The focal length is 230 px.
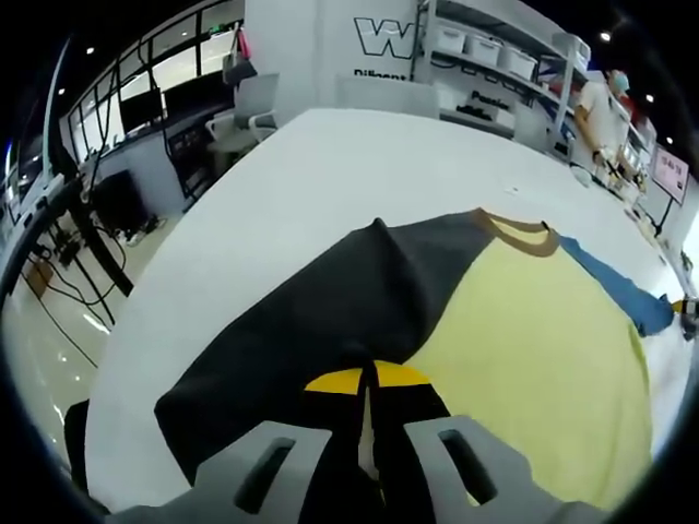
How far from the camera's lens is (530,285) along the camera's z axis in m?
0.169

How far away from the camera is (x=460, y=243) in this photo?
0.651 ft

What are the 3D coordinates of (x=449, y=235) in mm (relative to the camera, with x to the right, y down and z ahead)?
(90, -26, 207)

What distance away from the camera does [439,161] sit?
369mm

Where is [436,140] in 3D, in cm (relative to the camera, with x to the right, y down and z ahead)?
(19.6, -29.4, 48.0)

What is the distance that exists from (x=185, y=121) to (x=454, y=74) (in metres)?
2.552

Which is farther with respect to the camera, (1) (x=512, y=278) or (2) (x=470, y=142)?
(2) (x=470, y=142)

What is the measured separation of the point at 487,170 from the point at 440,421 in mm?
449

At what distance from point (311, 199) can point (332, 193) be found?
0.026 meters

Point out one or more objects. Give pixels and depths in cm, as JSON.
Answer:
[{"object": "colour-block shirt", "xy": [482, 317], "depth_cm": 14.6}, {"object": "yellow body panel", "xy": [534, 360], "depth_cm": 11.9}, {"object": "black sleeve", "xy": [317, 338], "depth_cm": 12.8}]

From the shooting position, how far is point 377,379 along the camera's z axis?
0.303 ft

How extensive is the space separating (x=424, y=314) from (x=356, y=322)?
4.4cm

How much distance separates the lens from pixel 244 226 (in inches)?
8.32

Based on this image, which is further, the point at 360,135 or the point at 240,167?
the point at 360,135

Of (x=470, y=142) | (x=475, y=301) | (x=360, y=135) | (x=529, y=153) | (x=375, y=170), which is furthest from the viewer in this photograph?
(x=529, y=153)

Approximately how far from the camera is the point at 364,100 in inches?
30.92

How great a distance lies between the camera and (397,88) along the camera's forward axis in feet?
2.498

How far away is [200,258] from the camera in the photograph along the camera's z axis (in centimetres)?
17.9
